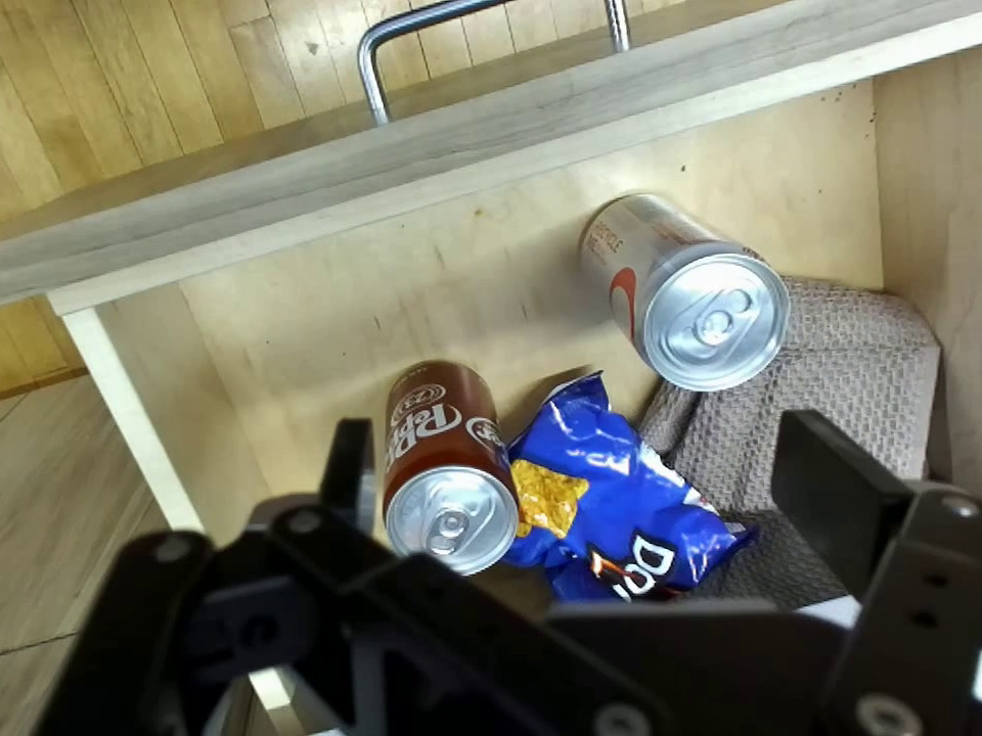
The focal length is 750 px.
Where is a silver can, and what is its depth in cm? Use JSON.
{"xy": [685, 290], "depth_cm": 27.4}
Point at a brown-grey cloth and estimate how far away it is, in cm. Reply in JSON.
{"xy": [849, 379], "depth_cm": 35.1}
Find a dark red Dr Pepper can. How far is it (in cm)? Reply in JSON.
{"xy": [438, 439], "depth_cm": 30.9}
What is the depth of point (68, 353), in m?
1.131
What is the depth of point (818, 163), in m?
0.356
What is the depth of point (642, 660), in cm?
8.9
